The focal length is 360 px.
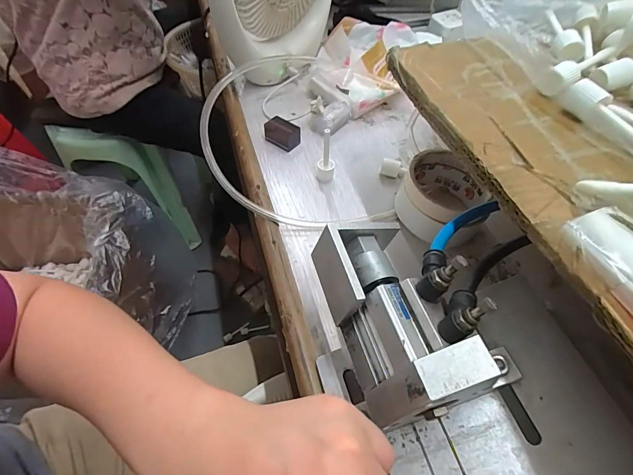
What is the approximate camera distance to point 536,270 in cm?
33.5

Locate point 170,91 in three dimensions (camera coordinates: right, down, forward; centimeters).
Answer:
(-31.8, -31.8, 77.5)

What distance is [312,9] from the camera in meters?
0.513

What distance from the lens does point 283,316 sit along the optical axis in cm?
29.5

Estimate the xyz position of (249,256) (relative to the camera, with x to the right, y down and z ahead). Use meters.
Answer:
(-0.196, 0.055, 1.044)

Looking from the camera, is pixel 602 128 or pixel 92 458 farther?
pixel 92 458

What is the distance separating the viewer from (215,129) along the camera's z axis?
2.555 feet

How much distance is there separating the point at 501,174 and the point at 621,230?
0.063m

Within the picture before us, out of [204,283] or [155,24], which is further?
[204,283]

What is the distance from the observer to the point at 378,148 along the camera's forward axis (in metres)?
0.437

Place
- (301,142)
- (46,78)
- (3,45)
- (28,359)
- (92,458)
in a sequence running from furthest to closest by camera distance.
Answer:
(3,45) → (46,78) → (301,142) → (92,458) → (28,359)

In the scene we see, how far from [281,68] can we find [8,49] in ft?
3.736

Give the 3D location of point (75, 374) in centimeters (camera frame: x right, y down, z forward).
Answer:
(-13.9, 7.9, 20.5)

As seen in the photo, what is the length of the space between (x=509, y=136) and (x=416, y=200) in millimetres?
111

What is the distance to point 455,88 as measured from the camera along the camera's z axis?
0.867 ft

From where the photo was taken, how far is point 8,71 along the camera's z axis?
1096 millimetres

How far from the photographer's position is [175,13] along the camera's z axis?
0.885 metres

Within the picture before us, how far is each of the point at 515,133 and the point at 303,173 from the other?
22.8cm

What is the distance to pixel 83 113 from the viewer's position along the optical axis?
0.777 meters

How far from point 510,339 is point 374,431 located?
120 millimetres

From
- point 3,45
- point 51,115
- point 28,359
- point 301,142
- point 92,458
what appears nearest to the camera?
point 28,359
